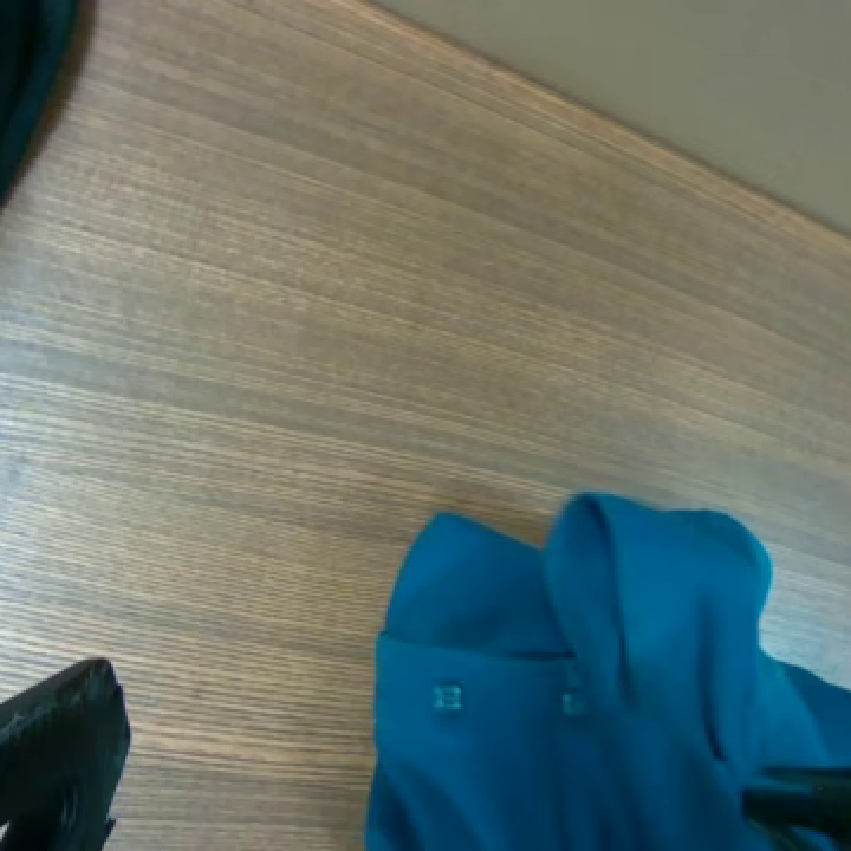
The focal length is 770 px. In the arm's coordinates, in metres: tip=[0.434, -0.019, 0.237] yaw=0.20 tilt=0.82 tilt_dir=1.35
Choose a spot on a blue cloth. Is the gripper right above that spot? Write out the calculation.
Blue cloth: at (587, 705)
Spot straight below the gripper: (252, 657)
Error right in the picture ≈ 0.149 m
Error up in the picture ≈ -0.021 m
Picture right, in the arm's axes = (cos(yaw), sin(yaw)) = (cos(0.20), sin(0.20)) = (0.980, 0.199)
Picture up, in the arm's axes = (-sin(yaw), cos(yaw)) = (-0.199, 0.980)
Move = error right * picture right + error up * picture up = 0.149 * (0.980, 0.199) + (-0.021) * (-0.199, 0.980) = (0.150, 0.009) m
New position = tip + move = (0.434, -0.019) + (0.150, 0.009) = (0.584, -0.010) m
Distance to move = sqrt(0.150^2 + 0.009^2) = 0.150 m
Lined up (within 0.02 m)? 0.150 >= 0.02, so no
